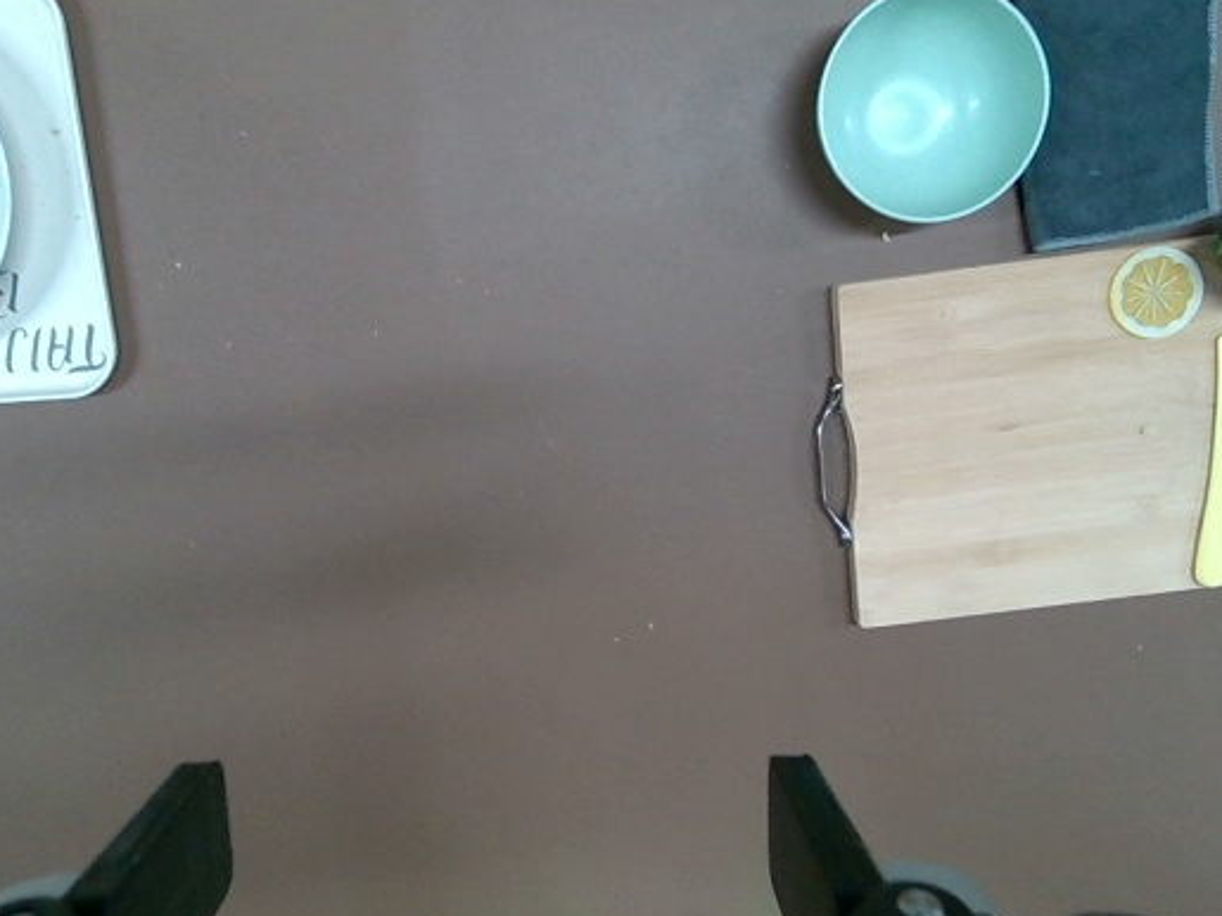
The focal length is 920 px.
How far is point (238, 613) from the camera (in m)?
0.639
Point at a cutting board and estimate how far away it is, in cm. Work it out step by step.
Position in the image: (1028, 440)
Endpoints: (1060, 258), (1100, 600)
Span in the image = sqrt((1100 - 1060)^2 + (600 - 258)^2) = 344 px
Actual span: about 23.5 cm
Distance = focal length * actual span / span in the image = 920 * 23.5 / 344 = 62.8 cm
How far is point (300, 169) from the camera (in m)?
0.580
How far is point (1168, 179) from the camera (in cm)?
57.7
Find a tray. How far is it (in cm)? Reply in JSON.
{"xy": [39, 340], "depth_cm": 60.3}
